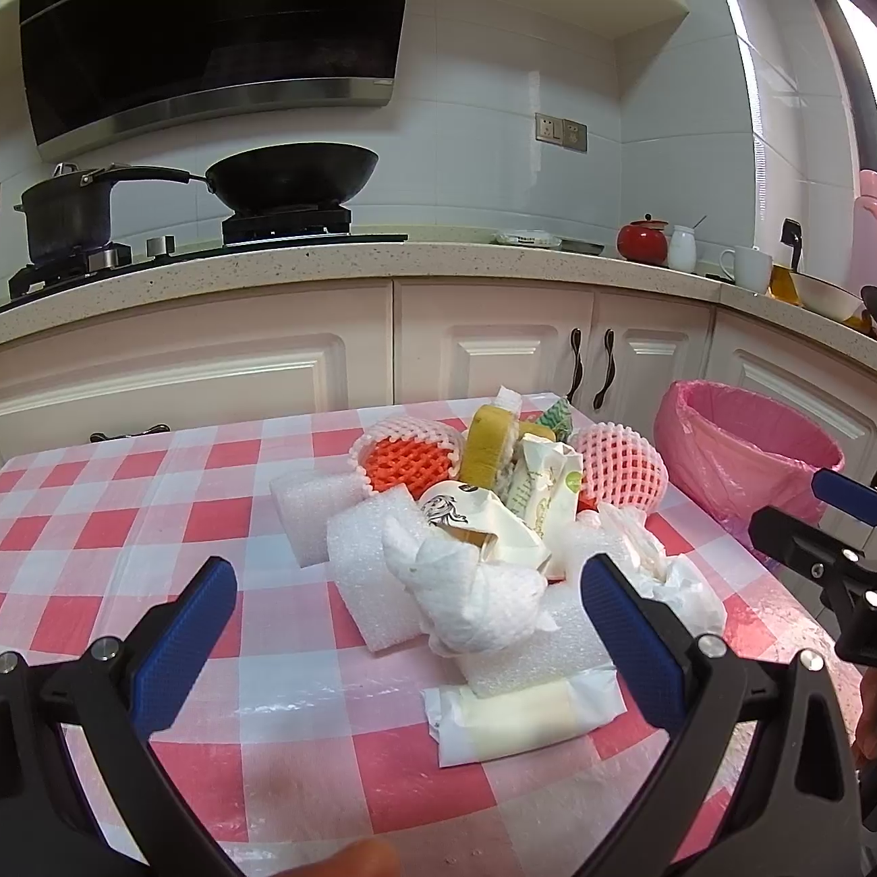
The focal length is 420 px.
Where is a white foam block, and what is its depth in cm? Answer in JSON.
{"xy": [382, 610], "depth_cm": 18.6}
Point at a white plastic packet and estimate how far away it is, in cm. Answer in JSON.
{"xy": [472, 729], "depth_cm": 15.0}
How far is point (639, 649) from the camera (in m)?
0.076
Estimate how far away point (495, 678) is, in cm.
16.1
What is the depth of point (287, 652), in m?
0.209
